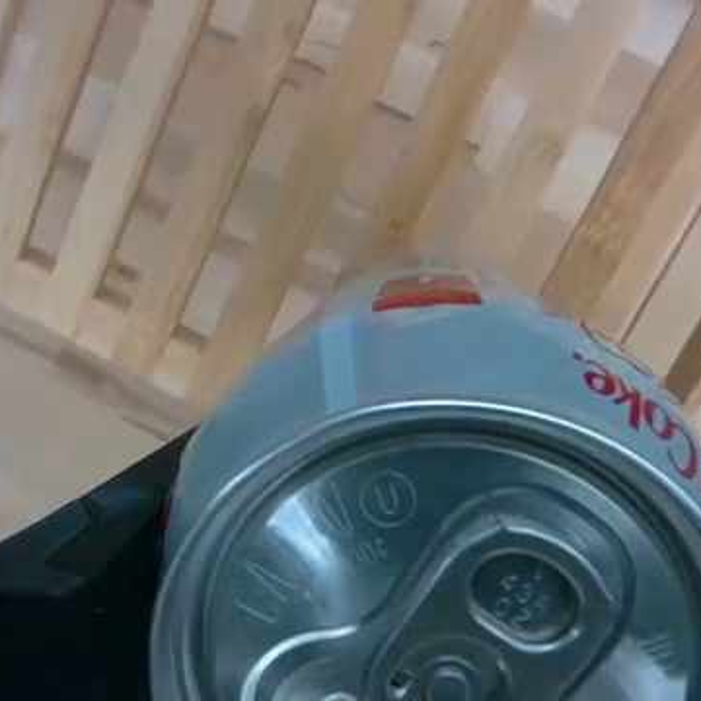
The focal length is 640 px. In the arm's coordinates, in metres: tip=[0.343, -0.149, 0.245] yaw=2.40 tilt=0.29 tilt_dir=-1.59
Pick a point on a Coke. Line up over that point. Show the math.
Coke: at (444, 565)
Spot straight below the gripper: (445, 451)
Gap right in the picture ≈ 0.006 m
Gap up in the picture ≈ 0.005 m, ignoring height (the point only appears below the landing spot because of the viewpoint)
Picture right, in the arm's axes = (cos(yaw), sin(yaw)) = (cos(2.40), sin(2.40)) = (-0.737, 0.675)
Picture up, in the arm's axes = (-sin(yaw), cos(yaw)) = (-0.675, -0.737)
Move = gap right · picture right + gap up · picture up = 0.006 · (-0.737, 0.675) + 0.005 · (-0.675, -0.737) = (-0.008, 0.000) m
Target = tip + move = (0.343, -0.149) + (-0.008, 0.000) = (0.335, -0.149) m
Length of the move = √((-0.008)² + 0.000²) = 0.008 m
Lined up already (within 0.02 m)? 0.008 < 0.02, so yes
